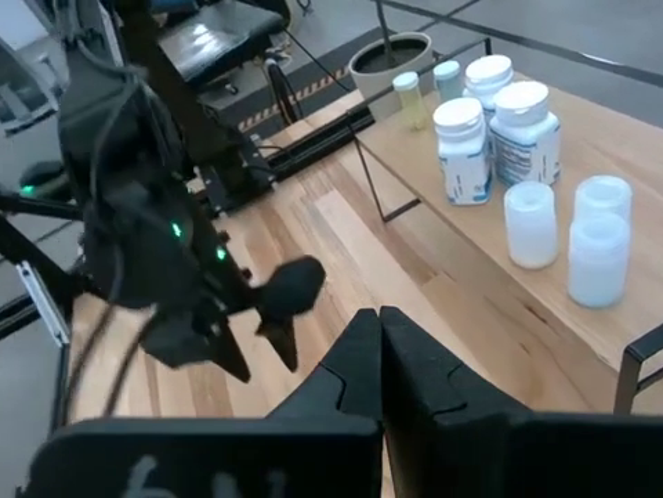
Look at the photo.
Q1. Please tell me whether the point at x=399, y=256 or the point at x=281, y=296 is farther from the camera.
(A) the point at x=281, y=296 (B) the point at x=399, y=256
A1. (B)

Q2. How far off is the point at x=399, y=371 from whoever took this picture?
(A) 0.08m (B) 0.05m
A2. (A)

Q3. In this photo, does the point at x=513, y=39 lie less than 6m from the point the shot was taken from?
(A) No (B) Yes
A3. (B)

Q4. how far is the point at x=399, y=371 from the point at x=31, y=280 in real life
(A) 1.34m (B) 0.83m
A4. (B)

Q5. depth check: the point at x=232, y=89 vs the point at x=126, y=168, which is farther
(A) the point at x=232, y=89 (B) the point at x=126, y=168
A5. (A)

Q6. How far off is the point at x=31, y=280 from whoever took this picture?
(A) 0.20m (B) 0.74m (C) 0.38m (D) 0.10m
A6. (B)

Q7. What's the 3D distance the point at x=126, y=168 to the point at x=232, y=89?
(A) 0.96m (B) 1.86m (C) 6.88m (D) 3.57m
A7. (D)

